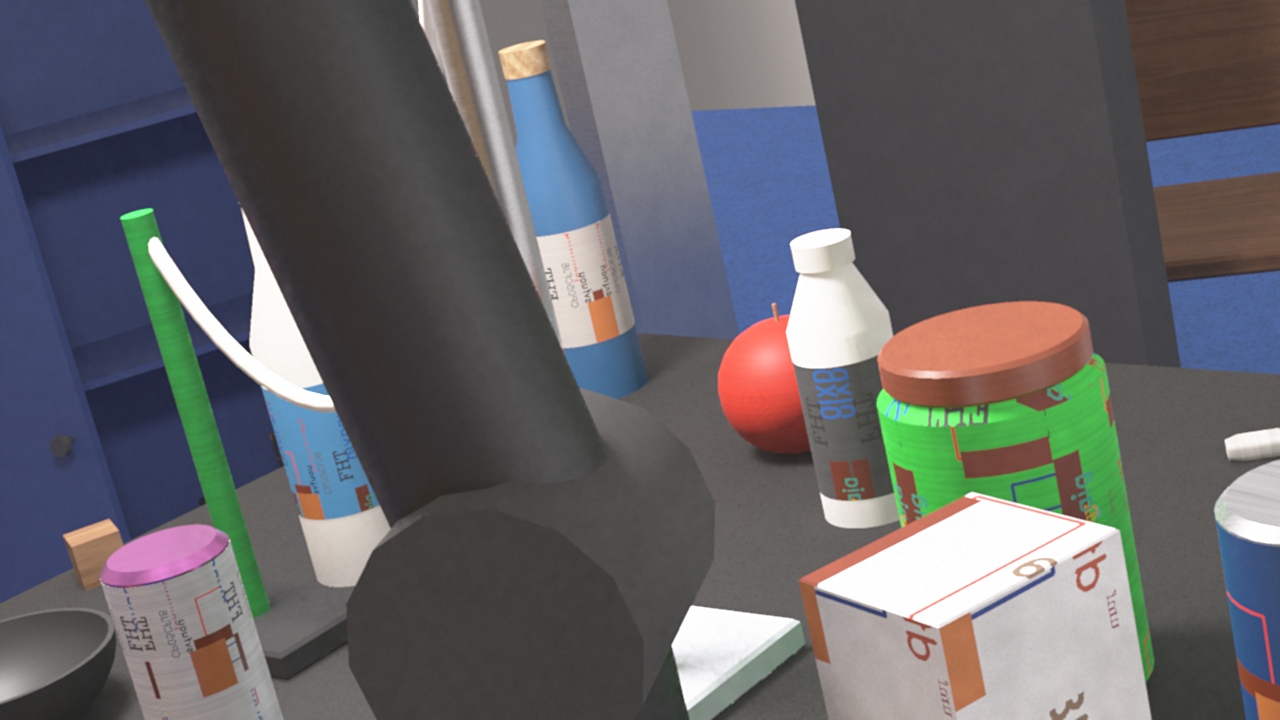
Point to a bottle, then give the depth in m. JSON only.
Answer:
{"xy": [572, 232], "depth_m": 1.316}

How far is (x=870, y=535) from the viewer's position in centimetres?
104.2

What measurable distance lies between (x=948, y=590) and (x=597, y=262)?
0.714 m

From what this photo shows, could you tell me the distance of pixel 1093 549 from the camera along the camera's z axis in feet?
2.121

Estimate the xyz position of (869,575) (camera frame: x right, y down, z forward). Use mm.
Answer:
(73, 68, 660)

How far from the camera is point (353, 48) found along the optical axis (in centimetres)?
60.0

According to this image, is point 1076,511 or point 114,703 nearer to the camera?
point 1076,511

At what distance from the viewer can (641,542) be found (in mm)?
634

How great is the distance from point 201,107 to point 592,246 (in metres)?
0.712

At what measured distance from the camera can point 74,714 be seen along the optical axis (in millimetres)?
1014

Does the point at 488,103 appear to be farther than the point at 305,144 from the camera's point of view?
Yes

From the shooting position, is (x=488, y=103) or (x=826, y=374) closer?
(x=488, y=103)

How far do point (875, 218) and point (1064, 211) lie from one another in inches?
11.63

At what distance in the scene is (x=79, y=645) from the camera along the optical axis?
1.078 m

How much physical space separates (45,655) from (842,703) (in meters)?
0.558

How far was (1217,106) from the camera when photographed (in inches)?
123.63

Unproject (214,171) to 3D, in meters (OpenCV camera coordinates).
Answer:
(-0.617, -0.274, 3.028)

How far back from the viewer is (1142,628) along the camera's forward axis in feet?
2.698
